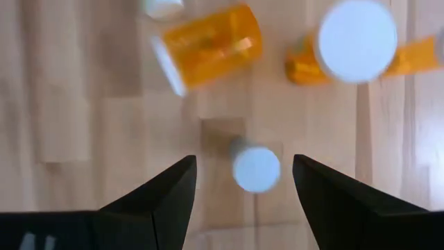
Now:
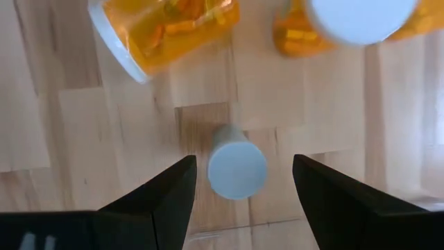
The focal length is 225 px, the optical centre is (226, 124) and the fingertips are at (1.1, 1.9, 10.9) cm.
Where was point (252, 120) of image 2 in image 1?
[263, 133]
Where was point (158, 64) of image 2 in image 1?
[194, 82]
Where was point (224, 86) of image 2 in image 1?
[242, 104]
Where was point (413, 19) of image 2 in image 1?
[394, 63]
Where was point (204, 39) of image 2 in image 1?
[230, 68]
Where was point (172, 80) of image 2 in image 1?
[198, 98]
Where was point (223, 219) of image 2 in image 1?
[232, 218]
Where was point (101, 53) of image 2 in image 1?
[145, 72]
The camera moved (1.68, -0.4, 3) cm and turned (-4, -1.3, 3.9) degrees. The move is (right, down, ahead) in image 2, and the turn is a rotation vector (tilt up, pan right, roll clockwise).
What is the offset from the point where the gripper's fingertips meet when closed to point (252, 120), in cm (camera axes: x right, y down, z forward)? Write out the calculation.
Match in image 1: (263, 133)
Lens distortion: small
With the camera's turn undone = (263, 133) rotated by (4, 1.3, -3.9) degrees = (268, 115)
Disparity in x = 268 - 252 = 16 px
Pixels from centre = 268 - 226 = 42 px
Depth = (focal length * move right - pixels from centre * move ahead) / disparity = (225 * 1.68 - 42 * 3) / 16 = (378 - 126) / 16 = 252 / 16 = 15.8 cm
Right of the camera = (x - centre x) * depth / focal length = (252 - 226) * 15.8 / 225 = 1.8 cm
Down from the camera = (y - centre y) * depth / focal length = (120 - 124) * 15.8 / 225 = -0.3 cm
From the fingertips = (right, down, depth) - fingertips = (1.8, -0.3, 15.8) - (1.1, 1.9, 10.9) = (0.7, -2.2, 4.9) cm
Between the fingers? no
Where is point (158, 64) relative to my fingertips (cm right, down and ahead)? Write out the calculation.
Match in image 1: (194, 82)
Lens distortion: small
With the camera's turn undone = (194, 82) rotated by (4, 1.3, -3.9) degrees = (195, 68)
Disparity in x = 195 - 158 = 37 px
Pixels from centre = 195 - 226 = -31 px
Depth = (focal length * move right - pixels from centre * move ahead) / disparity = (225 * 1.68 - (-31) * 3) / 37 = (378 - (-93)) / 37 = 471 / 37 = 12.7 cm
Right of the camera = (x - centre x) * depth / focal length = (158 - 226) * 12.7 / 225 = -3.8 cm
Down from the camera = (y - centre y) * depth / focal length = (64 - 124) * 12.7 / 225 = -3.4 cm
From the fingertips = (right, down, depth) - fingertips = (-3.8, -3.4, 12.7) - (1.1, 1.9, 10.9) = (-4.9, -5.3, 1.8) cm
Between the fingers? no
